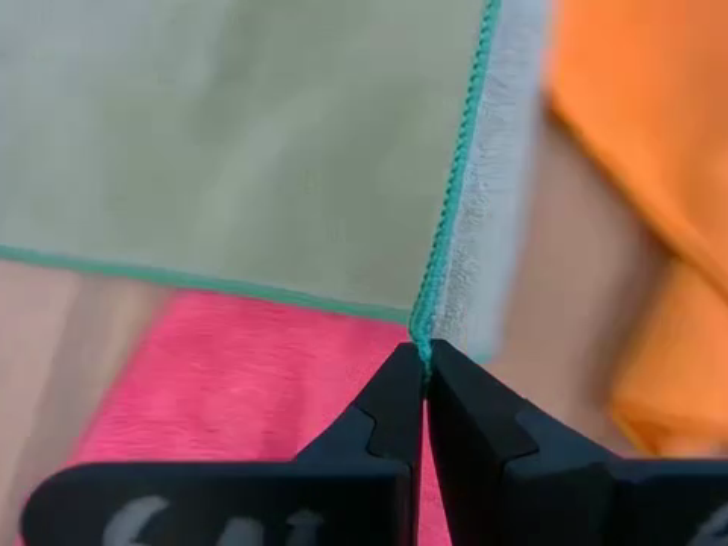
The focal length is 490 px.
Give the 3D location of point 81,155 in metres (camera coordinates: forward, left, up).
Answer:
(0.220, 0.126, 0.052)

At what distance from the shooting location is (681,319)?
6.99 inches

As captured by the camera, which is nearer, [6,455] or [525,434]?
[525,434]

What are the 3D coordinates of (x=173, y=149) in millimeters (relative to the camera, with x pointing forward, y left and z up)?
(215, 82, 54)

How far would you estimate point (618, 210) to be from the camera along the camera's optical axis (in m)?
0.192

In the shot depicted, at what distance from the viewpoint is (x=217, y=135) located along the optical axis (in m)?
0.212

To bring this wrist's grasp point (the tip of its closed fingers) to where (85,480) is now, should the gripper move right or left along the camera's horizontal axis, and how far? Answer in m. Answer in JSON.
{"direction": "left", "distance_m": 0.033}

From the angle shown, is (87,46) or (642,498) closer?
(642,498)

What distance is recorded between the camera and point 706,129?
176mm

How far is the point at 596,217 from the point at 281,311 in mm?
134

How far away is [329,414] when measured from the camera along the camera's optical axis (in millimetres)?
203

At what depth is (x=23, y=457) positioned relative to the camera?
0.229 m

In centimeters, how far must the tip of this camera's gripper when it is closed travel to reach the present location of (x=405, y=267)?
9.4

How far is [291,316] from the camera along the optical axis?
0.681 ft

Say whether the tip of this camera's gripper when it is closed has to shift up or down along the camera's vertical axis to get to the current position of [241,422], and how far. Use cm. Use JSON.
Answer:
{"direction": "down", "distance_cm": 4.3}

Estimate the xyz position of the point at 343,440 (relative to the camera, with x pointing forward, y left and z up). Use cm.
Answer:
(6.3, 0.3, -2.2)

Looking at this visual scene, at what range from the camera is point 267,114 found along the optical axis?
20.9cm

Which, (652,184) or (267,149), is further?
(267,149)

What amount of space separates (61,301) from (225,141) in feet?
0.343

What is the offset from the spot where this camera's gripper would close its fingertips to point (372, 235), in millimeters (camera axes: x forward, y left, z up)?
(94, 9, 35)

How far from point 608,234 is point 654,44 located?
2.84 inches

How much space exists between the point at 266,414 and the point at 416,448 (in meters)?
0.157

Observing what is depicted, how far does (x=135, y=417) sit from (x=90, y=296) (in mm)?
58

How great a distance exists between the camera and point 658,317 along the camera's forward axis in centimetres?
18.7

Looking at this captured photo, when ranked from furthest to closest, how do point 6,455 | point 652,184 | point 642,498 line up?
point 6,455, point 652,184, point 642,498

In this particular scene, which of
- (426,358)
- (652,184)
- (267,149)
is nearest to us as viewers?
(426,358)

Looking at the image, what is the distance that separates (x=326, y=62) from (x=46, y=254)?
0.152 m
